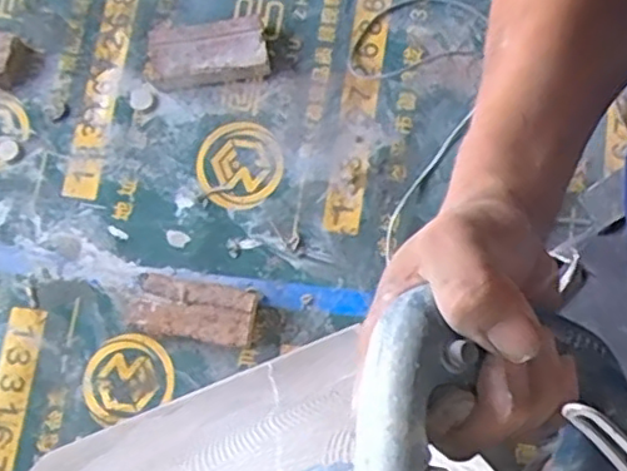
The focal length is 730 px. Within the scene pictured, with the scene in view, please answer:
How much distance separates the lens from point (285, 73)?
1.407 meters

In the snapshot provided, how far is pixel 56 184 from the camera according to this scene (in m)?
1.351

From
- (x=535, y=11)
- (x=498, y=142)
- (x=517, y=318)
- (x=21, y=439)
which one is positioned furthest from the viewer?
(x=21, y=439)

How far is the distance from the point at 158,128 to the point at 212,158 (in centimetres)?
11.9

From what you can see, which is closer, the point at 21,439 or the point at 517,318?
the point at 517,318

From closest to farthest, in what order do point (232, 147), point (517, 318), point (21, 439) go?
point (517, 318) < point (21, 439) < point (232, 147)

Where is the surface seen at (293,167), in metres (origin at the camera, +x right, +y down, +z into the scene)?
(-0.037, -0.125, 1.353)

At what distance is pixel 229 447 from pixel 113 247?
58.8 centimetres

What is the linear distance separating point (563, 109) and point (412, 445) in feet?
0.658

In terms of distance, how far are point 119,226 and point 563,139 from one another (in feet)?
3.488

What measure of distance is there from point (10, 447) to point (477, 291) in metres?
1.169

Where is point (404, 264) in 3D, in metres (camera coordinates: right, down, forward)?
(0.038, 0.012, 0.300)

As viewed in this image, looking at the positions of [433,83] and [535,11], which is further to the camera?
[433,83]

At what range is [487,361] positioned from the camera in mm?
277

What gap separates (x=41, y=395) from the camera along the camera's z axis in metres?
1.245

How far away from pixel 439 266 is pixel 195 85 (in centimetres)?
118.2

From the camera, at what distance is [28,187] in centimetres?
134.5

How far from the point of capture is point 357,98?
1394 millimetres

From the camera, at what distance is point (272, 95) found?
1395 mm

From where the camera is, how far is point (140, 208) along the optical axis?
1330 millimetres

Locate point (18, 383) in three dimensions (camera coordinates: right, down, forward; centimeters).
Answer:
(-50.4, 25.4, 124.3)

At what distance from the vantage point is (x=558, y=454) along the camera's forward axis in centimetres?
32.3
